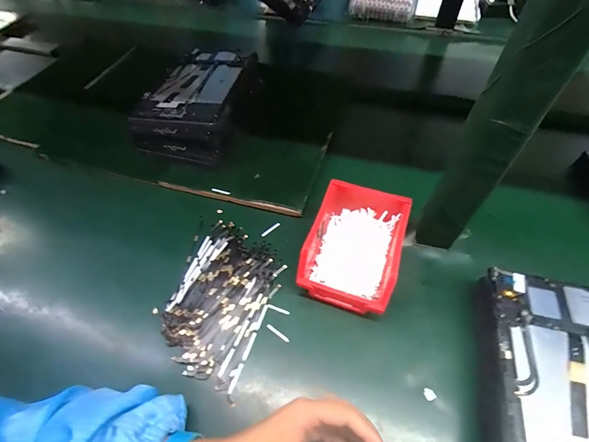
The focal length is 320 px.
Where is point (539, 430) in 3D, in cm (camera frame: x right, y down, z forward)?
(21.0, 17.9, 27.5)

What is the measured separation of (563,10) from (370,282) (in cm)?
29.4

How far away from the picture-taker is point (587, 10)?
202 millimetres

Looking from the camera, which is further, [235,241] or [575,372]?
[235,241]

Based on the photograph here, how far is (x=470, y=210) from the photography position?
0.363 metres

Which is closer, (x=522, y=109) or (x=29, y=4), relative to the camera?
(x=522, y=109)

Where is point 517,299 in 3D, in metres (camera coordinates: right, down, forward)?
(0.236, 0.083, 0.341)

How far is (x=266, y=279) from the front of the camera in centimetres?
41.8

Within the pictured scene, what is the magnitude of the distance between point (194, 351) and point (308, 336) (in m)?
0.132

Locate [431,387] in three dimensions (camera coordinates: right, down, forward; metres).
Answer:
(0.145, 0.177, 0.340)

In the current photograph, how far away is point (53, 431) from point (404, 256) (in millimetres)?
398

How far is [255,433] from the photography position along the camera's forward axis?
257 mm

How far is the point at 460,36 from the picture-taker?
2.720 feet

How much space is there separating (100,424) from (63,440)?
28mm

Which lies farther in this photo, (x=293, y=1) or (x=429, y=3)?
(x=429, y=3)

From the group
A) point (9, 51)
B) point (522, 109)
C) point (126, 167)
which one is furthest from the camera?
point (9, 51)

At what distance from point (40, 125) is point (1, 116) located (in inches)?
2.64

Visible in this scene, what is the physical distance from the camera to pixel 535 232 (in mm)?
461

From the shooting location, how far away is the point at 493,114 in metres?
0.266

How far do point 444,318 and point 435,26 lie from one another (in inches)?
31.79

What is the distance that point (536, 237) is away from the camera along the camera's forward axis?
18.01 inches

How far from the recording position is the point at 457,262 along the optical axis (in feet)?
1.393

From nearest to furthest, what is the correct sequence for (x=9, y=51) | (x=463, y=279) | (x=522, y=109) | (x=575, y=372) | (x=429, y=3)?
1. (x=522, y=109)
2. (x=575, y=372)
3. (x=463, y=279)
4. (x=9, y=51)
5. (x=429, y=3)
